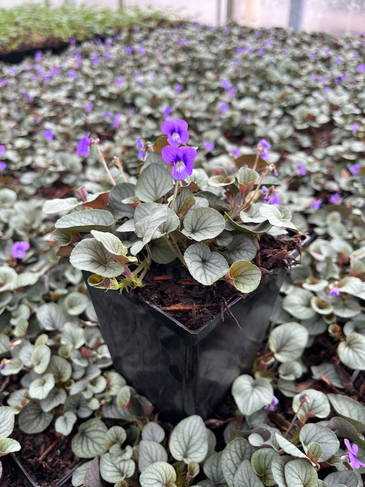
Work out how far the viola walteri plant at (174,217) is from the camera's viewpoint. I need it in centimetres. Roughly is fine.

29 centimeters

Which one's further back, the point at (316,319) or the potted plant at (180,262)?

the point at (316,319)

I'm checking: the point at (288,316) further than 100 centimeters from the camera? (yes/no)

no

